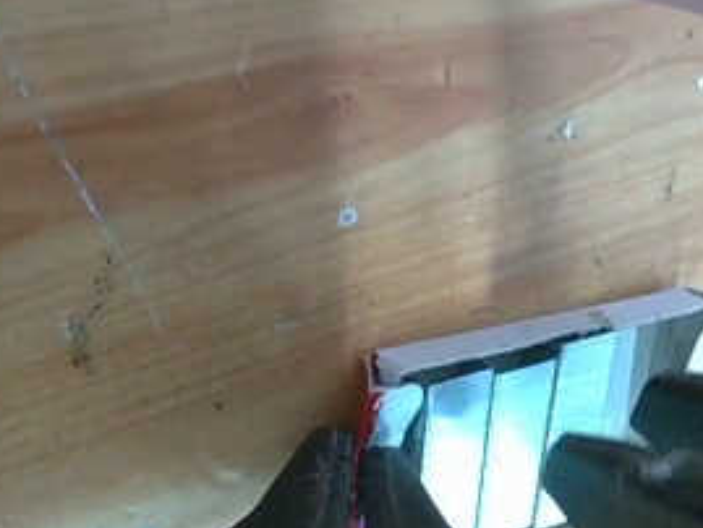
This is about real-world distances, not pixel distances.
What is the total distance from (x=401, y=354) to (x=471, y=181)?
0.027 m

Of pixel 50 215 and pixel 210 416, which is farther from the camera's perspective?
pixel 210 416

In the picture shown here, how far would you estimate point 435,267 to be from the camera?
15.0 cm

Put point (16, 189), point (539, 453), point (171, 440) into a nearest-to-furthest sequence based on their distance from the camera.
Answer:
point (16, 189) < point (171, 440) < point (539, 453)

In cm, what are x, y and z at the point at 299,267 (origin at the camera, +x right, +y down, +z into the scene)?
(-0.7, 0.1, 13.6)

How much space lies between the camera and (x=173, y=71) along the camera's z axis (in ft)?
0.385

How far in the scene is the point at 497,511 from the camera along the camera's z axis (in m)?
0.168

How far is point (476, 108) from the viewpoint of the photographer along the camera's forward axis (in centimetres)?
14.4

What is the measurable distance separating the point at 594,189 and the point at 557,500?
0.162ft

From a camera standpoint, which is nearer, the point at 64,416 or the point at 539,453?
the point at 64,416

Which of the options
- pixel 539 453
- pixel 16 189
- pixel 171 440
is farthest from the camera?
pixel 539 453

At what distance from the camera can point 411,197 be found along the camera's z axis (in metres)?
0.143

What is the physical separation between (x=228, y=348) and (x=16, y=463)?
30 millimetres

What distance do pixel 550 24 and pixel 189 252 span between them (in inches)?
2.40

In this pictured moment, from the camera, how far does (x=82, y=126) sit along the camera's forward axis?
4.46 inches

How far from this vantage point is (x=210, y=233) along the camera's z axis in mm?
127

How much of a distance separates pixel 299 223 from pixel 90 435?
3.8cm

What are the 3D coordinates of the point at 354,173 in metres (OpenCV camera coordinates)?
(0.000, -0.012, 0.136)

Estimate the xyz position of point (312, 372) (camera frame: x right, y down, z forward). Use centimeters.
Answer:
(-0.6, 1.5, 14.3)

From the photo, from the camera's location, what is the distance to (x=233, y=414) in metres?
0.138

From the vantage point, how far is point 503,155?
15.0cm

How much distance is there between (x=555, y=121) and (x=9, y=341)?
84mm

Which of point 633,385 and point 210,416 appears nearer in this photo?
point 210,416
